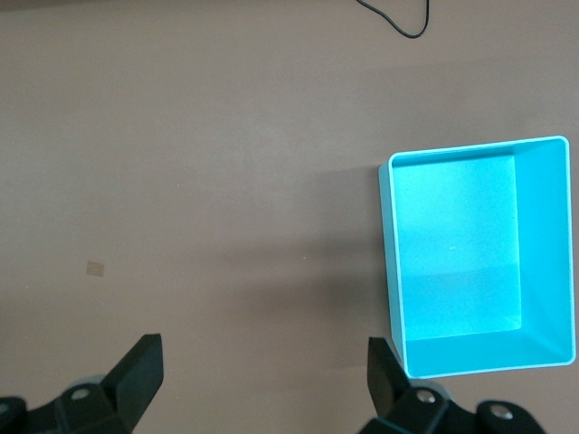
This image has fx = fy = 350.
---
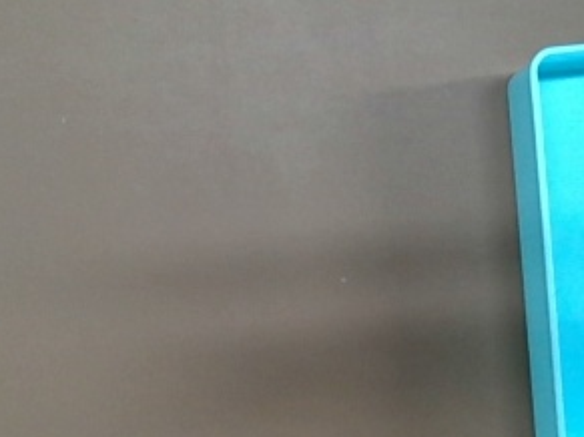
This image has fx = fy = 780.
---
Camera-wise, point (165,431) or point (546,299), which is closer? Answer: point (546,299)
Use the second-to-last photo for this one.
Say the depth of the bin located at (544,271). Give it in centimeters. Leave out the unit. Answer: 52.9
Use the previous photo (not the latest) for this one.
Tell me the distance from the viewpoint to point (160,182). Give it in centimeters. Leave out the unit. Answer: 57.6
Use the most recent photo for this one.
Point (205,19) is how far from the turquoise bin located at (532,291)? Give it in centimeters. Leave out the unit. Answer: 30.5
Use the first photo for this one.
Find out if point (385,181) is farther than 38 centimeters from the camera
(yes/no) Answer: Yes.
